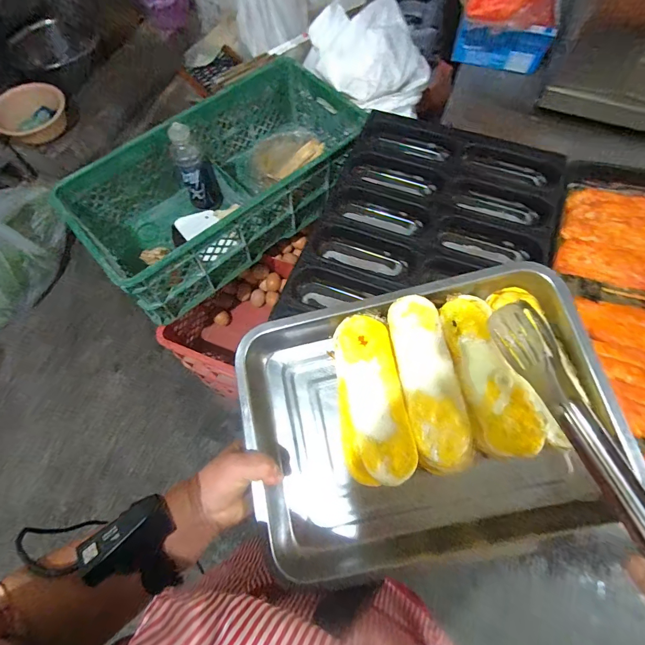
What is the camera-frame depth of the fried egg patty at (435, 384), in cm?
35.5
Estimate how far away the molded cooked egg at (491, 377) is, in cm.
35.9
